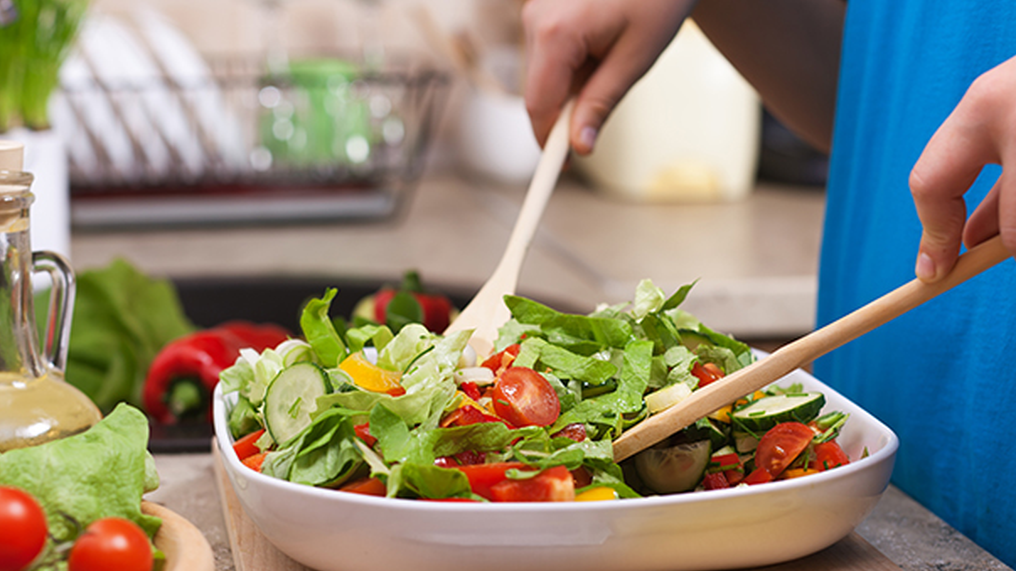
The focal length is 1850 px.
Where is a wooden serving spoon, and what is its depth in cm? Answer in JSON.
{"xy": [802, 352], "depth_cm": 73.8}
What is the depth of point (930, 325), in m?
0.960
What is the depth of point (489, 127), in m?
1.975
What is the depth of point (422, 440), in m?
0.715
